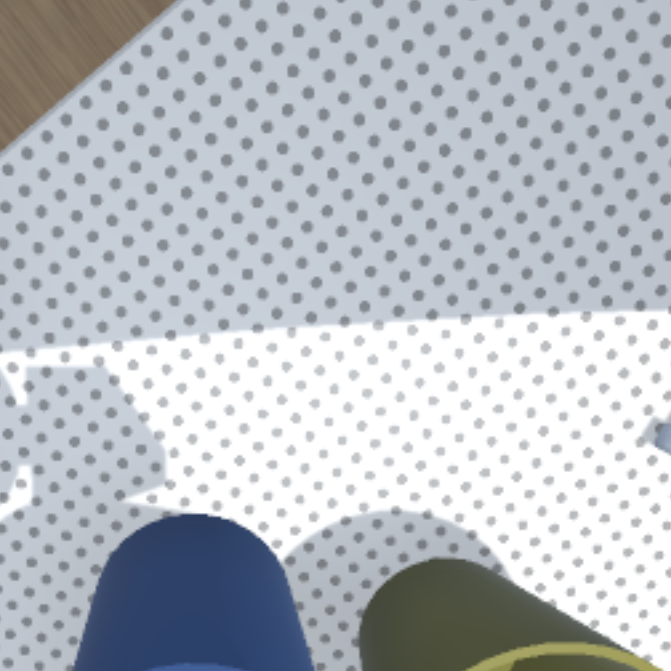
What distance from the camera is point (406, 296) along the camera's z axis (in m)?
0.296

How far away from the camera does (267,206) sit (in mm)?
285

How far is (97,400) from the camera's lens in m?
0.280

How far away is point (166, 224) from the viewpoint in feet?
0.915

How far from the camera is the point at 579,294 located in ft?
1.006
